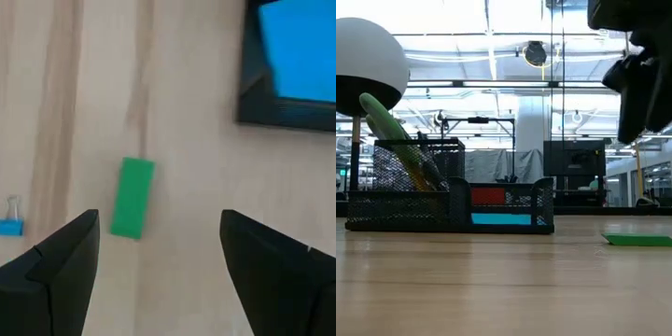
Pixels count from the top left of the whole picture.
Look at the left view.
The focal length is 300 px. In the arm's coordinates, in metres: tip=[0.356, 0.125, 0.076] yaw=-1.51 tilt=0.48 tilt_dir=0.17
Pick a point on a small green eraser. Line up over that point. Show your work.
Small green eraser: pixel (131, 197)
Spot straight below the gripper: (154, 213)
Offset right in the picture ≈ -0.014 m
Offset up in the picture ≈ 0.010 m
Picture right, in the arm's axes = (cos(yaw), sin(yaw)) = (cos(-1.51), sin(-1.51)) = (0.061, -0.998)
Picture up, in the arm's axes = (-sin(yaw), cos(yaw)) = (0.998, 0.061)
Move = offset right * picture right + offset up * picture up = -0.014 * (0.061, -0.998) + 0.010 * (0.998, 0.061) = (0.009, 0.015) m
New position = tip + move = (0.356, 0.125) + (0.009, 0.015) = (0.365, 0.140) m
Distance to move = sqrt(0.009^2 + 0.015^2) = 0.017 m
Lined up to begin with (within 0.02 m)? 0.017 < 0.02, so yes
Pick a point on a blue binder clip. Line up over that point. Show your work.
Blue binder clip: pixel (9, 224)
Spot straight below the gripper: (154, 213)
Offset right in the picture ≈ -0.092 m
Offset up in the picture ≈ -0.007 m
Picture right, in the arm's axes = (cos(yaw), sin(yaw)) = (cos(-1.51), sin(-1.51)) = (0.061, -0.998)
Picture up, in the arm's axes = (-sin(yaw), cos(yaw)) = (0.998, 0.061)
Move = offset right * picture right + offset up * picture up = -0.092 * (0.061, -0.998) + (-0.007) * (0.998, 0.061) = (-0.013, 0.091) m
New position = tip + move = (0.356, 0.125) + (-0.013, 0.091) = (0.343, 0.216) m
Distance to move = sqrt((-0.013)^2 + 0.091^2) = 0.092 m
Lined up to begin with (within 0.02 m)? 0.092 >= 0.02, so no
